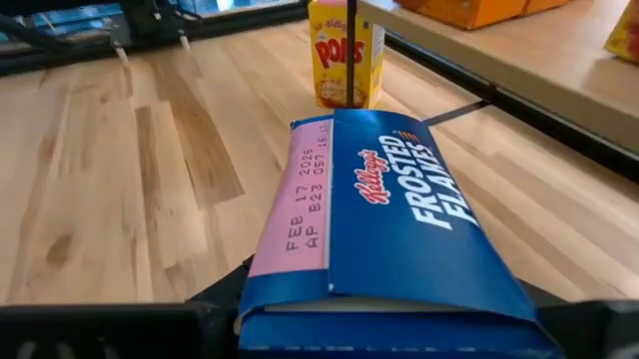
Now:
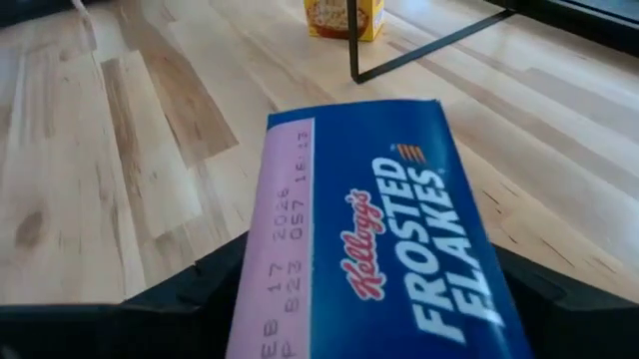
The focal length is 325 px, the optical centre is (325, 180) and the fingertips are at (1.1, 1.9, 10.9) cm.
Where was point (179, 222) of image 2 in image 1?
[187, 256]
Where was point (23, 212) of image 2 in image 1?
[55, 236]
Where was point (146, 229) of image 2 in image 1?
[159, 259]
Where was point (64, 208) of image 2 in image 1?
[90, 235]
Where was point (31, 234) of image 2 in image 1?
[61, 255]
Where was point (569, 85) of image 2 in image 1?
[525, 172]
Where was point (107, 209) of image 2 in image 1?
[127, 238]
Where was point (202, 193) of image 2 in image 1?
[209, 233]
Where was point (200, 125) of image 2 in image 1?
[213, 173]
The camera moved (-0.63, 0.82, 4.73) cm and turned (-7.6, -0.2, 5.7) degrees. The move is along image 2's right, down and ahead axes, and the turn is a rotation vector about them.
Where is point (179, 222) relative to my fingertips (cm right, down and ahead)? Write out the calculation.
Same point in image 1: (187, 256)
Lens distortion: small
With the camera's turn undone = (187, 256) rotated by (7.6, 0.2, -5.7) degrees = (198, 224)
Parallax in x = 198 - 179 = 19 px
Pixels from centre = 198 - 325 = -127 px
Depth = (focal length × move right - pixels from centre × move ahead) / parallax = (325 × (-0.63) - (-127) × 4.73) / 19 = (-204.75 - (-600.71)) / 19 = 395.96 / 19 = 20.8 cm
Right of the camera ≈ -9.5 cm
Down from the camera ≈ 2.8 cm
From the fingertips = (right, down, depth) - fingertips = (-9.5, 2.8, 20.8) - (1.1, 1.9, 10.9) = (-10.6, 0.9, 9.9) cm
If I closed now, would that point be between the fingertips? no
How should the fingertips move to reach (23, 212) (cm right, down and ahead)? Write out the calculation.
Same point in image 1: (55, 236)
Lens distortion: small
With the camera's turn undone = (55, 236) rotated by (7.6, 0.2, -5.7) degrees = (67, 218)
Parallax in x = 67 - 23 = 44 px
Pixels from centre = 67 - 325 = -258 px
Depth = (focal length × move right - pixels from centre × move ahead) / parallax = (325 × (-0.63) - (-258) × 4.73) / 44 = (-204.75 - (-1220.34)) / 44 = 1015.59 / 44 = 23.1 cm
Right of the camera ≈ -21.8 cm
Down from the camera ≈ 2.4 cm
From the fingertips = (right, down, depth) - fingertips = (-21.8, 2.4, 23.1) - (1.1, 1.9, 10.9) = (-22.9, 0.5, 12.2) cm
If I closed now, would that point be between the fingertips? no
